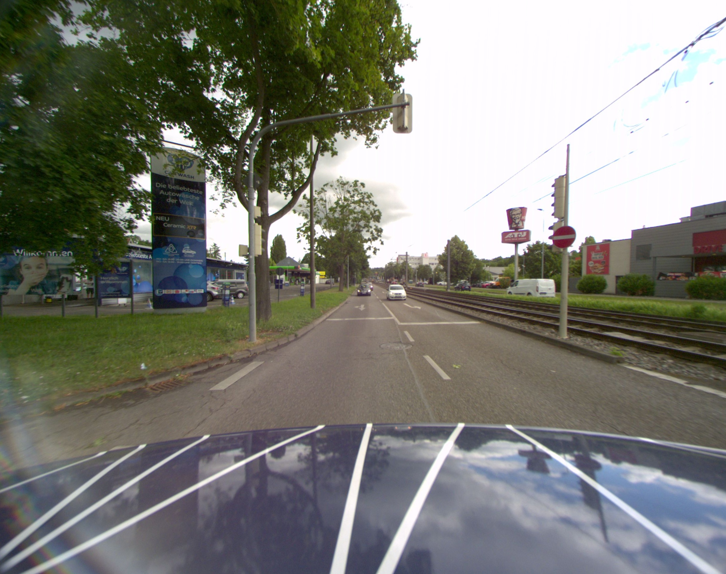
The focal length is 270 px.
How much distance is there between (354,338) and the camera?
339 inches

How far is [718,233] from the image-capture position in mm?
24741

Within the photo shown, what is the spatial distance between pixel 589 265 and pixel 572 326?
121ft

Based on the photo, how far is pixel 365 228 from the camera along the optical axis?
114 ft

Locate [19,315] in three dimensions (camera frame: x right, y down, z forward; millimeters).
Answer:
(-16136, 1330, 13206)

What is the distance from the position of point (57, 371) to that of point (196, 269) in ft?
28.7

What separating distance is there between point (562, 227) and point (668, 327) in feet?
18.5

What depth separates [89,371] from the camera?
501 centimetres

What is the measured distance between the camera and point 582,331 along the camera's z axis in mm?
7598

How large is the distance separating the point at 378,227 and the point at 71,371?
32.6 metres

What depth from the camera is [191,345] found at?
6917mm

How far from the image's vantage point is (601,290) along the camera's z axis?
29.9 meters

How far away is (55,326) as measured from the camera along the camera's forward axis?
400 inches

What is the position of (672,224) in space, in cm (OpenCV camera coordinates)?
(3299, -669, 2800)

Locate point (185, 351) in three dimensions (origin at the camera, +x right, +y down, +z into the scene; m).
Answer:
(-4.06, 1.49, 6.35)

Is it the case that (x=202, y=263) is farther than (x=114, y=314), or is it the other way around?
(x=114, y=314)

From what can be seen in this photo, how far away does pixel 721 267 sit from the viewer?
24.7 m

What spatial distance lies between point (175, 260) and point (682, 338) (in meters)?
17.9

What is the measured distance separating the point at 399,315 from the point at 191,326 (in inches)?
329

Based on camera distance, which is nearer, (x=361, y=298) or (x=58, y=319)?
(x=58, y=319)

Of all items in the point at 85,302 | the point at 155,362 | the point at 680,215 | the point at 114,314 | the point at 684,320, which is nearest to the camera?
the point at 155,362

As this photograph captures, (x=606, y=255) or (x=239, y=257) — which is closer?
(x=239, y=257)

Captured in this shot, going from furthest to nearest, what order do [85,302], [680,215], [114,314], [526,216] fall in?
1. [526,216]
2. [680,215]
3. [85,302]
4. [114,314]
